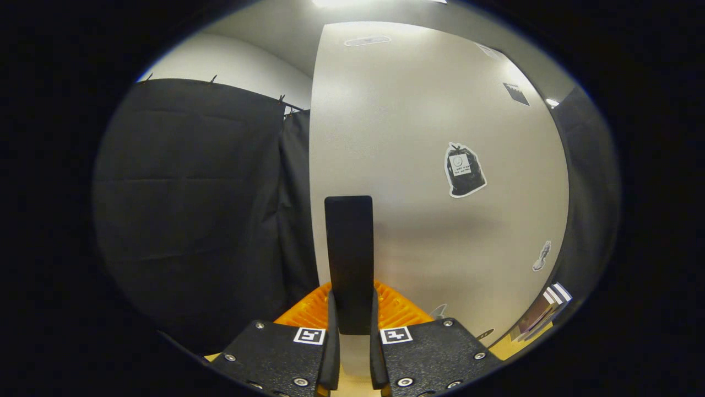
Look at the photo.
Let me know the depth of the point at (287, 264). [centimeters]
~96.1 centimeters
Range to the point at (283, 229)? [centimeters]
~97.0 centimeters
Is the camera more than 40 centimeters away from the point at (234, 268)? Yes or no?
Yes
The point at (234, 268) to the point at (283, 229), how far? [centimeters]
~39.0 centimeters
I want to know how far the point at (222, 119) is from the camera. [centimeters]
~67.6 centimeters
